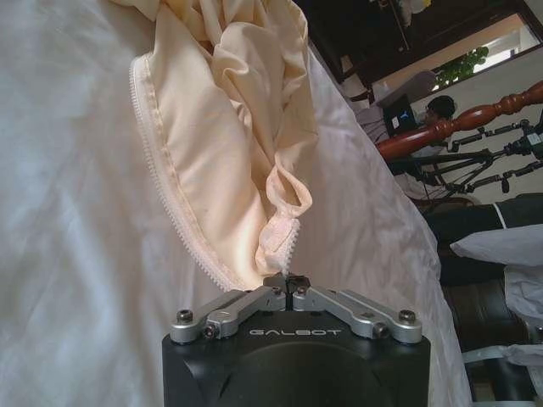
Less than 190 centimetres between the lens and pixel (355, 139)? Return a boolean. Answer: True
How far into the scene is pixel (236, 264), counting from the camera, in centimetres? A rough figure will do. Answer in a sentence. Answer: The estimated depth of pixel (236, 264) from the camera is 27 centimetres.
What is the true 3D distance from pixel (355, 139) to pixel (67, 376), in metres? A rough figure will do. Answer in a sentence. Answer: In the real scene, pixel (355, 139) and pixel (67, 376) are separated by 0.76 metres, point to point.
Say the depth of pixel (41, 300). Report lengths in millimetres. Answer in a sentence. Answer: The estimated depth of pixel (41, 300) from the camera is 189 millimetres.
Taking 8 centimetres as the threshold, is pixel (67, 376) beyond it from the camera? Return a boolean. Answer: True
